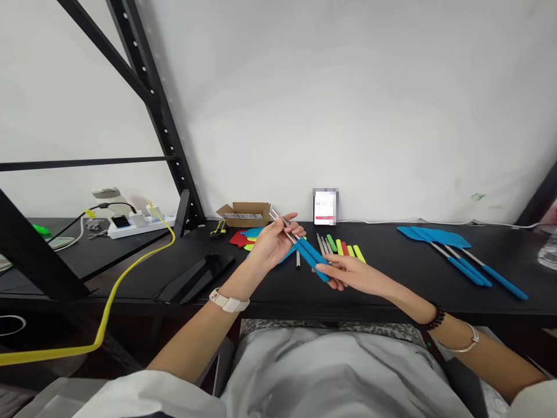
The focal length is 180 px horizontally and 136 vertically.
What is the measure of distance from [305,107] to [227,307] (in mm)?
631

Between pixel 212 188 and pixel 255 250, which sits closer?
pixel 255 250

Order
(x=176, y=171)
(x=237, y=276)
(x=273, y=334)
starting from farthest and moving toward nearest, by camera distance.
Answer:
(x=176, y=171)
(x=273, y=334)
(x=237, y=276)

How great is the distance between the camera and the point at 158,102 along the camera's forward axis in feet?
1.790

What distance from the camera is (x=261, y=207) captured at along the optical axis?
0.688 m

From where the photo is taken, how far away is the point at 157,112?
0.563 metres

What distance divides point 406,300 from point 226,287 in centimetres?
24.7

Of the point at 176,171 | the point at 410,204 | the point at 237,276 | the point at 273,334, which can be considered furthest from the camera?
the point at 176,171

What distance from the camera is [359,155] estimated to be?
542mm

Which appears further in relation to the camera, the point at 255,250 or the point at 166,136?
the point at 166,136

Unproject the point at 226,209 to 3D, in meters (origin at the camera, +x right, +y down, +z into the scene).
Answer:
(-0.182, 0.005, 0.709)

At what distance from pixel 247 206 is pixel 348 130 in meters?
0.467

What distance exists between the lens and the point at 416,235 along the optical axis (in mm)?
482

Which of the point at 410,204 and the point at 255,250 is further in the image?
the point at 410,204

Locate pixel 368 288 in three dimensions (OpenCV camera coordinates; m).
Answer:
(0.123, 0.146, 0.237)

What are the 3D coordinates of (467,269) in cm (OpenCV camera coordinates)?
(39.3, 16.7, 32.5)

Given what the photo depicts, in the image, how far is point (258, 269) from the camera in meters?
0.278

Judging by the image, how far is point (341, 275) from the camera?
10.14 inches

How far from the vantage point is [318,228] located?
24.36 inches

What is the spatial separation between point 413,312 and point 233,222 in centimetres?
55.5

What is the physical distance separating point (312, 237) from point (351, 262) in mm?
284

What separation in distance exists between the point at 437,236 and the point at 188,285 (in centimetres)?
83.1

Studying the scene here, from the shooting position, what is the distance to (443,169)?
1.671 feet
